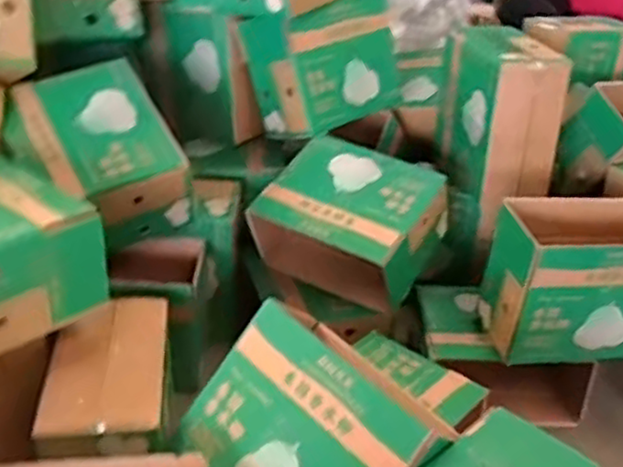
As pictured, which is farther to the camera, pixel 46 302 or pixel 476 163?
pixel 476 163

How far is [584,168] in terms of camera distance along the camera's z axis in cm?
130.7

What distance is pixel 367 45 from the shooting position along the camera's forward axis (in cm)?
134.1

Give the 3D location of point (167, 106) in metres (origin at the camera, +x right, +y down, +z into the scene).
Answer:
(-0.274, -0.243, 1.434)

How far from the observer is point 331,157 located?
4.115ft

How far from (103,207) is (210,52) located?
1.498 ft

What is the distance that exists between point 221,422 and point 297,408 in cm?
9.5

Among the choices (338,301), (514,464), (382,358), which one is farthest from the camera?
(338,301)

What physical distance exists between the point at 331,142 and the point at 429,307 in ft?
1.09

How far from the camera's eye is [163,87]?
142.2cm

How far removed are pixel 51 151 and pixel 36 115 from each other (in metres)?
0.07

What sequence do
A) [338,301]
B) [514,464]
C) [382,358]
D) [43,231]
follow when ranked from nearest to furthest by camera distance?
[514,464], [43,231], [382,358], [338,301]

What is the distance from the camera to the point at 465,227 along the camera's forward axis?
133.3 cm

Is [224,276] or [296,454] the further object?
[224,276]

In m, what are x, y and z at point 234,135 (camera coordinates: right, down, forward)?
(-0.142, -0.183, 1.397)

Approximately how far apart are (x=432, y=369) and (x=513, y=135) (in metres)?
0.43

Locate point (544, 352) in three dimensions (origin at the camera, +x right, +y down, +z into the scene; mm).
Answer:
(368, 187, 1107)

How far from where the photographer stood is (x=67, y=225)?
0.85 m

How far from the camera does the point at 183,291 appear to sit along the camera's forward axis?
1.09 m

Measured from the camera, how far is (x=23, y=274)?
84.9 cm

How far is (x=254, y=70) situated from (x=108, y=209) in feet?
1.39

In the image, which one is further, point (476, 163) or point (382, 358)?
point (476, 163)

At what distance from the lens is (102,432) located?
0.82 metres
